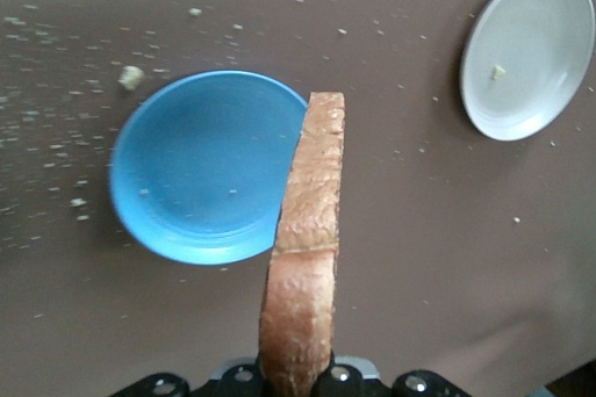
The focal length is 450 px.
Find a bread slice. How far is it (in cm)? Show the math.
Pixel: (299, 291)
Opposite edges: (270, 264), (335, 269)
Span in the image = sqrt((335 - 270)^2 + (269 - 264)^2) = 65 px
True span ≈ 1.8 cm
Depth = focal length * true span / span in the image = 450 * 1.8 / 65 = 12.5 cm
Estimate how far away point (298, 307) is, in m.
0.12
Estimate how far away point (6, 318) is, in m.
0.41
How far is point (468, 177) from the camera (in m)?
0.59
